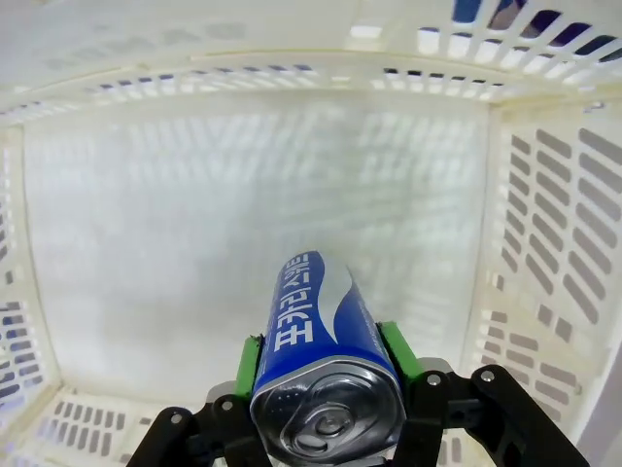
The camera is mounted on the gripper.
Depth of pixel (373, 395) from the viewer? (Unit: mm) 93
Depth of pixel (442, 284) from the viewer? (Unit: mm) 232
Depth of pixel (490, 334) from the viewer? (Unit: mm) 220
